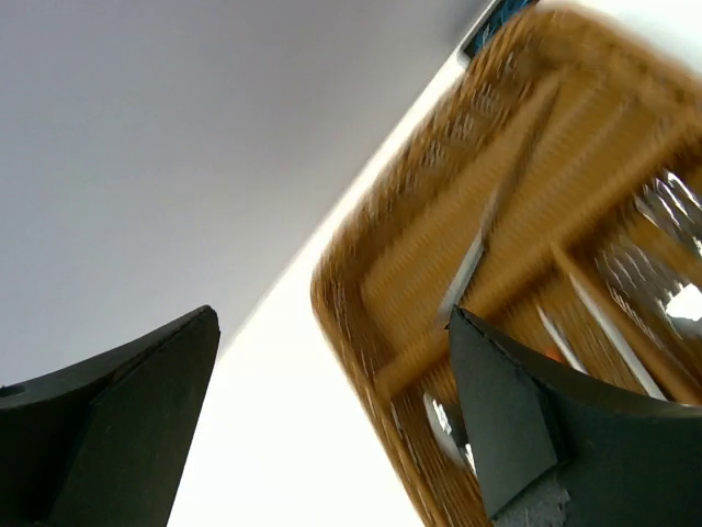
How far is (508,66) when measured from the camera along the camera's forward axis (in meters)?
0.30

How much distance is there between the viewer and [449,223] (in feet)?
1.19

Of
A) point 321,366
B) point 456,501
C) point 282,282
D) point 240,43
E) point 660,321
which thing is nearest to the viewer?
point 660,321

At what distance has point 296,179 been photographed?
0.42 meters

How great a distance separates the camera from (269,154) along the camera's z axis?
37.8cm

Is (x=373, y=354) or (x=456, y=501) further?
(x=373, y=354)

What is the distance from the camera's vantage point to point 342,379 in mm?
451

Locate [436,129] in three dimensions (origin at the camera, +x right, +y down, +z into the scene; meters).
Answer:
(0.064, -0.107, 0.324)

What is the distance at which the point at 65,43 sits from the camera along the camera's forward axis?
0.806 feet

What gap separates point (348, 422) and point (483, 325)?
0.35m

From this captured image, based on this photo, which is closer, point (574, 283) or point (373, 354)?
point (574, 283)

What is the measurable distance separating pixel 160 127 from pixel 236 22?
93 mm

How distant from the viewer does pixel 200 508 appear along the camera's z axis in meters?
0.65

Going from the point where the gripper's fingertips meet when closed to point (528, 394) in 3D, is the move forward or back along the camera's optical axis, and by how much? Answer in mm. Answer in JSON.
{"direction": "back", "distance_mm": 64}

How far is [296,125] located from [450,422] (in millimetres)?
273

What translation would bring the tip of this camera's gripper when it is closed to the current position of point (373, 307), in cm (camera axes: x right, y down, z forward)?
(2.7, 1.9, 26.1)

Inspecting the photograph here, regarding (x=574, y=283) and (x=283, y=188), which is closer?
(x=574, y=283)

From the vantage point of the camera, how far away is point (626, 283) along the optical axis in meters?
0.27

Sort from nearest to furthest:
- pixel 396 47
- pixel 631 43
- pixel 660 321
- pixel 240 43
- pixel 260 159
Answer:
1. pixel 631 43
2. pixel 660 321
3. pixel 240 43
4. pixel 396 47
5. pixel 260 159

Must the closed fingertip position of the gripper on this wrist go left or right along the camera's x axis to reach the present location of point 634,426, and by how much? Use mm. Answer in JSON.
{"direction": "right", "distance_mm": 42}

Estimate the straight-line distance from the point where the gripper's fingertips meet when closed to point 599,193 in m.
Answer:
0.18

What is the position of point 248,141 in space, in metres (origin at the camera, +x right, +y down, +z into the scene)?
(-0.086, -0.108, 0.357)

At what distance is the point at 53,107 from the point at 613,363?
394 mm

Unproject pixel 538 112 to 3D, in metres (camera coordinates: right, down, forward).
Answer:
(0.137, -0.116, 0.314)

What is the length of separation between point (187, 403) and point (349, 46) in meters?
0.30

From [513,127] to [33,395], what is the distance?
33.6 centimetres

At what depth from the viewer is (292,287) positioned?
516 mm
